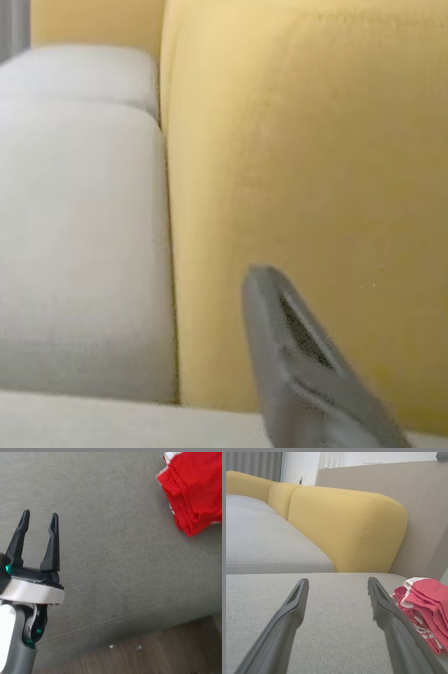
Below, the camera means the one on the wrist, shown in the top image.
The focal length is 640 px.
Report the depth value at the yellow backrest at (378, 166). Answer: 20.9 in
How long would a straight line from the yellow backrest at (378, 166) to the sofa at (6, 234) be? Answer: 18.3 in
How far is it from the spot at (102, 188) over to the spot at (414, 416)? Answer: 22.9 in
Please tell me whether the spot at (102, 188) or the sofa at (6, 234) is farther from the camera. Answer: the spot at (102, 188)
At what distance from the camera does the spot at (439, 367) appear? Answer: 23.7 in
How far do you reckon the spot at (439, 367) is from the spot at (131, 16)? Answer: 94.8 in
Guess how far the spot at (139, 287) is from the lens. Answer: 29.4 in
